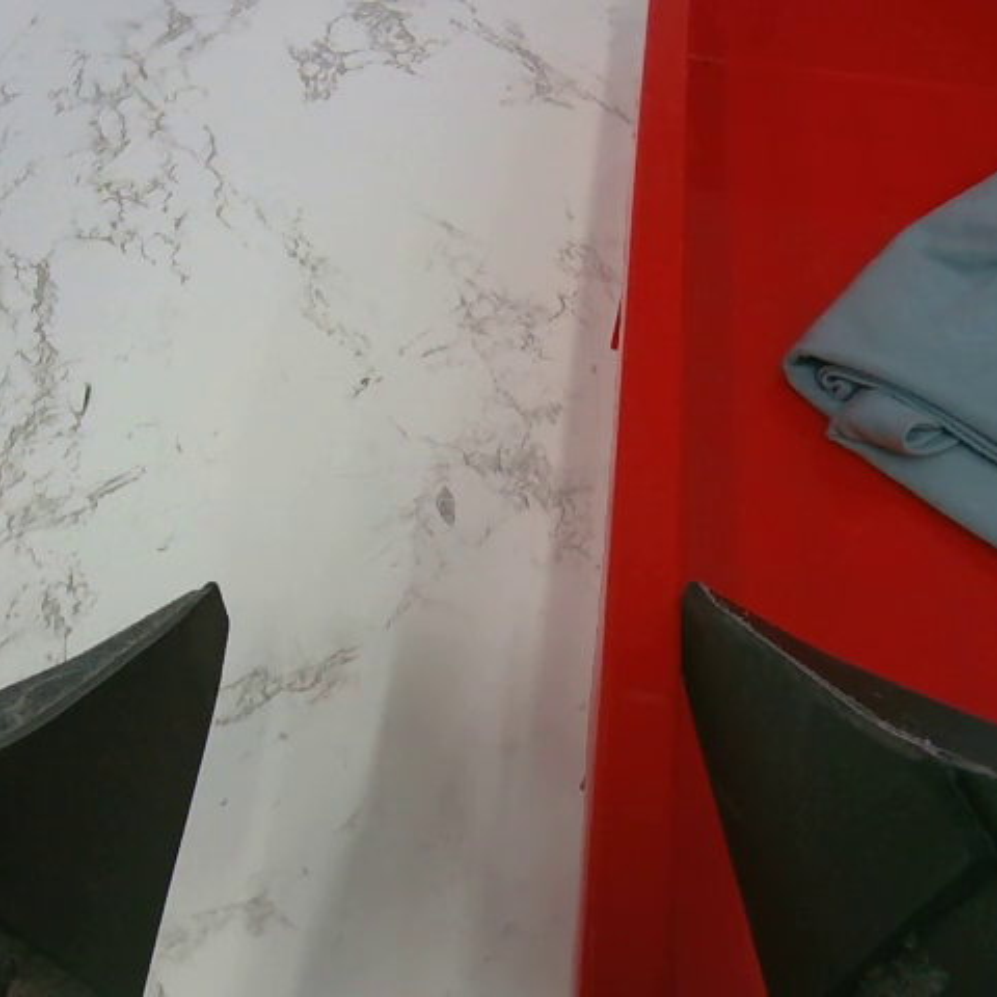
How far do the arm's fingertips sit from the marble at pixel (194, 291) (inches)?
7.9 inches.

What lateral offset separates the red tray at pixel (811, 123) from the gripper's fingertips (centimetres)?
Right by 15.9 centimetres.

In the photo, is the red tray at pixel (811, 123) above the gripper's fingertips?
Yes.

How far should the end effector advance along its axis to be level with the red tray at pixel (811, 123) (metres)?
0.275 metres.

